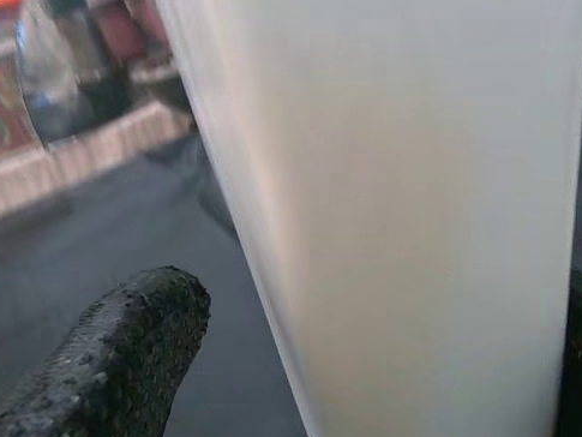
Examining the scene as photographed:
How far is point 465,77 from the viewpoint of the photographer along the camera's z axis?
0.172 ft

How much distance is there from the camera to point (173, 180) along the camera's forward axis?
549 millimetres

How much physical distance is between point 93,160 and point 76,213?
1.606 feet

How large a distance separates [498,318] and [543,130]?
25mm

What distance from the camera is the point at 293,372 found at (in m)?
0.077

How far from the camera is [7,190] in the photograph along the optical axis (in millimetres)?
949

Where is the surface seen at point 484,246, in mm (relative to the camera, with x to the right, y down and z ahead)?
(24, 4, 59)

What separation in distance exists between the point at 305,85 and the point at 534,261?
0.118 ft

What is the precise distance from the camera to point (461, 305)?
0.204ft

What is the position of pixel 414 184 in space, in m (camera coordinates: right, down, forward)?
(0.014, -0.004, 0.056)

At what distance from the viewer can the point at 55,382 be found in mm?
62

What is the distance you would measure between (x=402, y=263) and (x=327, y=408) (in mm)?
28

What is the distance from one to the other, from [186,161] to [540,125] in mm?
560

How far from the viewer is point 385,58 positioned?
0.052m

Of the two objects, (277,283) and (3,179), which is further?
(3,179)

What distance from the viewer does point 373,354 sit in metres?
0.067

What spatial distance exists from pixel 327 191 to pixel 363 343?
2.3 centimetres

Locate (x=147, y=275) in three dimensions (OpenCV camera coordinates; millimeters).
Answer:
(-28, 11, 95)

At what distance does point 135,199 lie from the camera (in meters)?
0.530

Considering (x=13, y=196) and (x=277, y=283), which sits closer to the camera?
(x=277, y=283)

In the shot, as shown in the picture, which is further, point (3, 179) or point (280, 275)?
point (3, 179)
